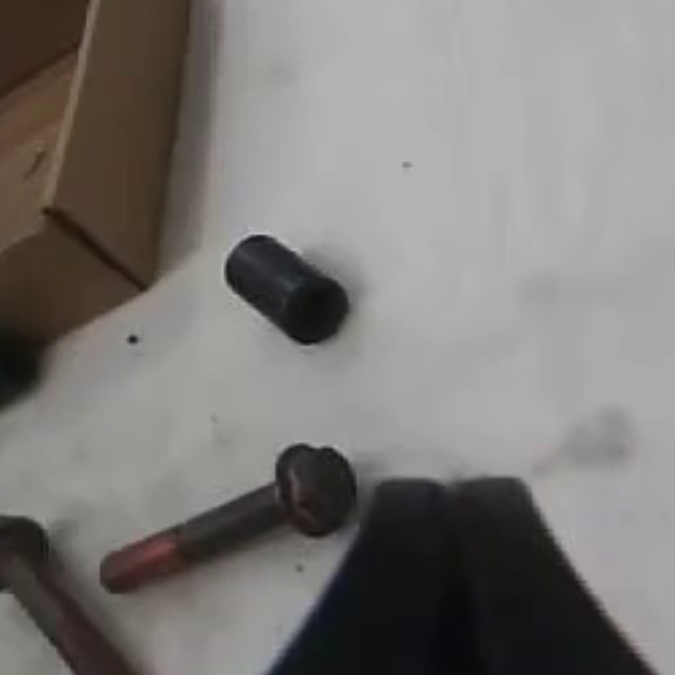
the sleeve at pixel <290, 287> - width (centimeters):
1.7
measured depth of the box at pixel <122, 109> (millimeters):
394
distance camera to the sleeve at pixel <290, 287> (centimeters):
31.8
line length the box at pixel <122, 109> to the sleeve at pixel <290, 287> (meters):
0.108
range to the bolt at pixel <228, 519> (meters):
0.297
